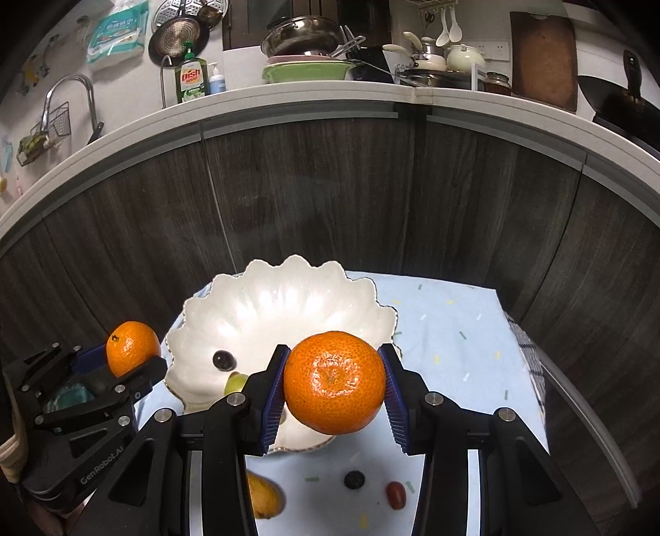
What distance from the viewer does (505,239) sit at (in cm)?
37.2

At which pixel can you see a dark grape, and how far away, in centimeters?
(224, 360), 29.0 centimeters

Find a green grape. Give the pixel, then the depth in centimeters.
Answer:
[236,382], 24.1 centimeters

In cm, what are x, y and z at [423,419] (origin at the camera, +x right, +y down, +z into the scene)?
(2.8, 4.1, 6.7)

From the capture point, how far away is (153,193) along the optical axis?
0.346 meters

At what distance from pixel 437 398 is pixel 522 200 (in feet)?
1.320

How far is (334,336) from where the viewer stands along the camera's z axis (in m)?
0.102

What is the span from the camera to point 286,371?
0.094 metres

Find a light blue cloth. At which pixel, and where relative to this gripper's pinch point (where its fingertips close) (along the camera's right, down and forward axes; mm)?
(454, 330), offset (178, 32, 215)

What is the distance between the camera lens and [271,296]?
1.242ft

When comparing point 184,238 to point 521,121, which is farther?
point 184,238

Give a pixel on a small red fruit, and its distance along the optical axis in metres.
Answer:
(396, 495), 0.177 metres

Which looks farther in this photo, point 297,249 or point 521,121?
point 297,249

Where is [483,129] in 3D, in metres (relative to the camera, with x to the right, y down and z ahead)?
(0.258, -0.268, 0.324)

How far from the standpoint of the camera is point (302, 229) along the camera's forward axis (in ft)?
1.731

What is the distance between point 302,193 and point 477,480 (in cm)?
54.0

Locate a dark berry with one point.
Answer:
(355, 479)

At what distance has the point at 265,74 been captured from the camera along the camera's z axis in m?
0.566

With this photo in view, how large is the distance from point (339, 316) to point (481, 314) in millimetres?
229

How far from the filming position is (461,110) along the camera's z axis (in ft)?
1.099

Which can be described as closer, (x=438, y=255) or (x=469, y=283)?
(x=469, y=283)

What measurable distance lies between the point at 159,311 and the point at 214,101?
0.452 meters
